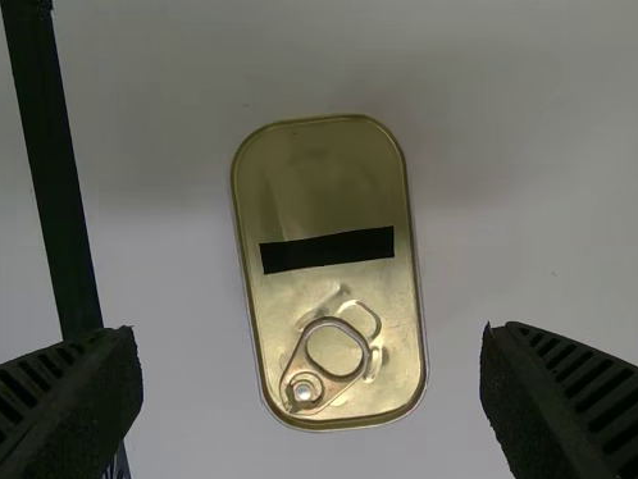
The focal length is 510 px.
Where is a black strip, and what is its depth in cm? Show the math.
Position in the image: (368, 243)
Opposite edges: (262, 258), (393, 241)
Size in the image = sqrt((393 - 262)**2 + (258 - 241)**2) = 132 px
True size ~ 4.2 cm
Distance from the camera = focal length * true size / size in the image = 510 * 4.2 / 132 = 16.2 cm
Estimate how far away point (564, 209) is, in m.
0.206
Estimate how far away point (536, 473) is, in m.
0.084
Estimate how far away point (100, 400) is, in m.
0.097
